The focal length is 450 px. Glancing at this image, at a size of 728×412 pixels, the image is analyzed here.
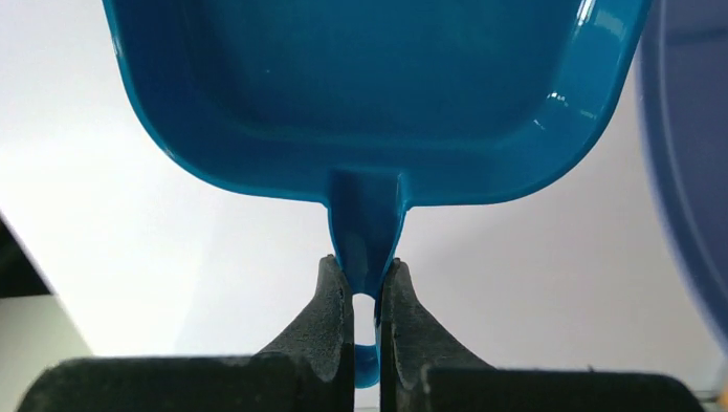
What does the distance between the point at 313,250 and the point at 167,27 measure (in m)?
0.458

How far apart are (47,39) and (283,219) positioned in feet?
0.973

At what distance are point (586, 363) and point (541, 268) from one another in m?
0.205

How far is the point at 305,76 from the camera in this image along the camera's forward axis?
124mm

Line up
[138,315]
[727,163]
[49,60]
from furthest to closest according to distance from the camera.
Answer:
[138,315], [49,60], [727,163]

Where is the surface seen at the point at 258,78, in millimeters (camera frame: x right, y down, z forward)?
(-29, -35, 124)

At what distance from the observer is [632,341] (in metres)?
0.617

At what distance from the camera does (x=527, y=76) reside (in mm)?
123

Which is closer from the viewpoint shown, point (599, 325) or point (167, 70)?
point (167, 70)

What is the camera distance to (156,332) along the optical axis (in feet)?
2.214

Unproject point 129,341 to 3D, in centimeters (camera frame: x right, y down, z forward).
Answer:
(-35.8, 20.6, 69.2)

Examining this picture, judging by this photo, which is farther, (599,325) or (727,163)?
(599,325)

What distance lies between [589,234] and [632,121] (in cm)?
14.3

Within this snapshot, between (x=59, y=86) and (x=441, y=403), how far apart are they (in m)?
0.571

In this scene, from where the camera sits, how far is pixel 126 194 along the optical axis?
1.785 feet

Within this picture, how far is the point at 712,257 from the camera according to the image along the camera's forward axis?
0.175 metres

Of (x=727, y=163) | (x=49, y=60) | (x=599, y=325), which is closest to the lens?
(x=727, y=163)

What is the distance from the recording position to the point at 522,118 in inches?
5.05

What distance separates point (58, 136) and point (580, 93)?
565 mm

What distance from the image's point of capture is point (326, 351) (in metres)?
0.075

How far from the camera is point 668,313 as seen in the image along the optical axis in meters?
0.584

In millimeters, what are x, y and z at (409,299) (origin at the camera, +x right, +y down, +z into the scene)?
(10, 21, 104)
